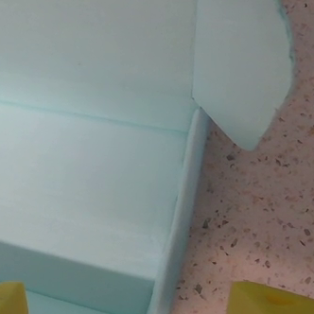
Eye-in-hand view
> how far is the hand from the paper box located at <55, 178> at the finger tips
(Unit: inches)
Around 4.7 inches.
